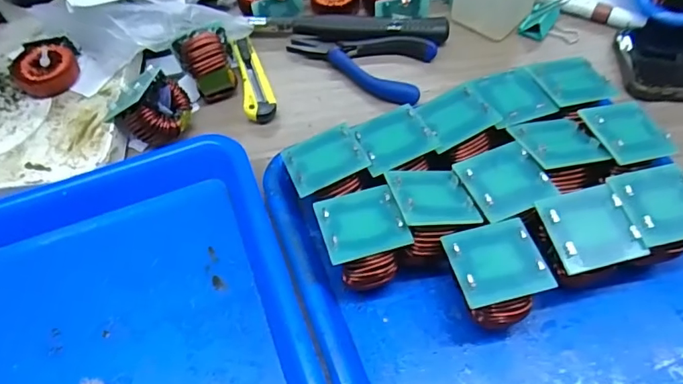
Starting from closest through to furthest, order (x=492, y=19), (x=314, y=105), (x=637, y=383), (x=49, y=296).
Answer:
(x=637, y=383) < (x=49, y=296) < (x=314, y=105) < (x=492, y=19)

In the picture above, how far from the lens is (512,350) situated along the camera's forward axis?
283 mm

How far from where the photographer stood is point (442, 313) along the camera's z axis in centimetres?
29.7

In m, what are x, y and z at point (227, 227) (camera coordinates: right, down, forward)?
(-0.077, 0.024, 0.341)

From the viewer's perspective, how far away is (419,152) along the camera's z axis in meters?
0.31

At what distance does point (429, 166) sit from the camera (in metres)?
0.32

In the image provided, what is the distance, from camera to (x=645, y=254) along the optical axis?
268 mm

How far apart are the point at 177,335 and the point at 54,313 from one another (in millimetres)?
82

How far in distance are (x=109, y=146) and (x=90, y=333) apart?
13.1 centimetres

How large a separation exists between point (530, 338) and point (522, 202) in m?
0.08

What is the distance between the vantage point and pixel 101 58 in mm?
395

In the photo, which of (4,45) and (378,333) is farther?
(4,45)

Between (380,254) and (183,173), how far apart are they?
0.16 m

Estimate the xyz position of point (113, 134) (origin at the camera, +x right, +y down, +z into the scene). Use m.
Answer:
(-0.168, -0.042, 0.369)

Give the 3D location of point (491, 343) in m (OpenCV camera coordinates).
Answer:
(0.086, 0.086, 0.286)

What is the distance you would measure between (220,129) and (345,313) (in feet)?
0.63

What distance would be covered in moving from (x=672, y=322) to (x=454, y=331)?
0.410 ft

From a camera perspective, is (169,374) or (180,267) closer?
(169,374)

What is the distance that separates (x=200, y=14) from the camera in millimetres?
406

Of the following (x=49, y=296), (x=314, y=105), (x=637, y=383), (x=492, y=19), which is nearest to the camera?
(x=637, y=383)

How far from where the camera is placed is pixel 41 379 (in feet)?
0.95

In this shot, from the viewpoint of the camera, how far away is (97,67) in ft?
1.32

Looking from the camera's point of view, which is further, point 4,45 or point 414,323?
point 4,45
